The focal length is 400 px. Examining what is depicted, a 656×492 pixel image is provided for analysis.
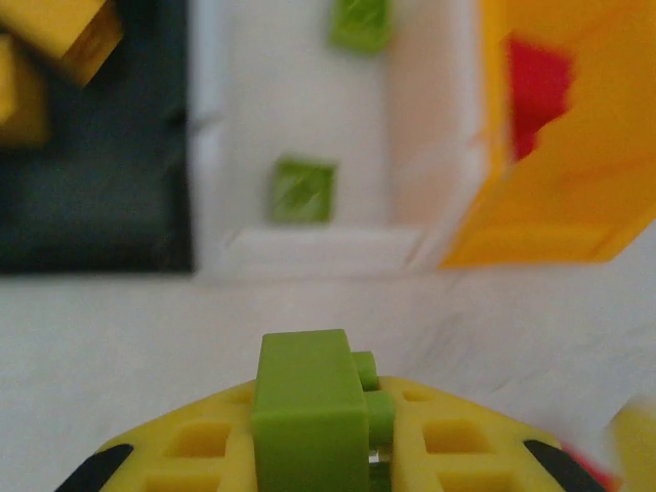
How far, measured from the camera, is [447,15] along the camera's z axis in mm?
177

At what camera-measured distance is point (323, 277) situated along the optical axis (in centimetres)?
23.2

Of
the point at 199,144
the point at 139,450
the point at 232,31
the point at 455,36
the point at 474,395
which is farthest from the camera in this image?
the point at 474,395

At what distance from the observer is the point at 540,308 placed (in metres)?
0.268

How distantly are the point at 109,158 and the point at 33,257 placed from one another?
6.6 cm

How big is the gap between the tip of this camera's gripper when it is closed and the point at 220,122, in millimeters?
106

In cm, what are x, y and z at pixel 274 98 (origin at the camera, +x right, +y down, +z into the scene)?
(-2.7, -8.5, 22.9)

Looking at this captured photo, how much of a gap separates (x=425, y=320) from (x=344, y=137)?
0.121 meters

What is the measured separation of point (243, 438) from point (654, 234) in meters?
0.352

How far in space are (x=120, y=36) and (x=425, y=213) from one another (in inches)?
7.25

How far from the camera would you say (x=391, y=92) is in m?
0.234

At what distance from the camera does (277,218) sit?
0.206 metres

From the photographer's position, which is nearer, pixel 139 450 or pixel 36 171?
pixel 139 450

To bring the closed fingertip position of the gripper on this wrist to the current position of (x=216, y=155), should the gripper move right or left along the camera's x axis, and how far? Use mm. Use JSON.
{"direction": "left", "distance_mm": 39}

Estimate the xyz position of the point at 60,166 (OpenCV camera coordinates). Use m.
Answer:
(-0.131, -0.040, 0.199)

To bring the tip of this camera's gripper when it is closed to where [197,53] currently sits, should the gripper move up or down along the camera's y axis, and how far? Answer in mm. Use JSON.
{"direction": "up", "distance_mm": 105}

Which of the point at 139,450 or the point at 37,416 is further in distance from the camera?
the point at 37,416

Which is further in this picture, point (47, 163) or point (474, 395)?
point (474, 395)

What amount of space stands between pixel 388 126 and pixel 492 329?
0.144m

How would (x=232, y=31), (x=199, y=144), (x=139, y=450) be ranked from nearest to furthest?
1. (x=139, y=450)
2. (x=199, y=144)
3. (x=232, y=31)

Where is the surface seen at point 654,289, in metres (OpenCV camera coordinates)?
(0.246, 0.031, 0.294)

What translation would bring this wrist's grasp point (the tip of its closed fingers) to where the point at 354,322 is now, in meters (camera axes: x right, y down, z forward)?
(0.018, 0.009, 0.142)

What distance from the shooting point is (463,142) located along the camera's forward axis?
169mm

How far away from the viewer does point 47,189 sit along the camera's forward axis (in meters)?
0.198

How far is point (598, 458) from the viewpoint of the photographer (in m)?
0.273

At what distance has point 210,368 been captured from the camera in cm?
21.4

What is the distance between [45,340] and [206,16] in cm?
16.8
